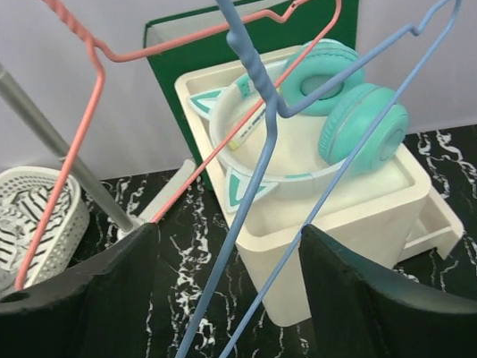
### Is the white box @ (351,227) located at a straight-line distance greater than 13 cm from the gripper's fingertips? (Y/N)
Y

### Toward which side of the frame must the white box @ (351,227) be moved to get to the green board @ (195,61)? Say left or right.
left

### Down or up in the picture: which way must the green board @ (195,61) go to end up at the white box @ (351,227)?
down

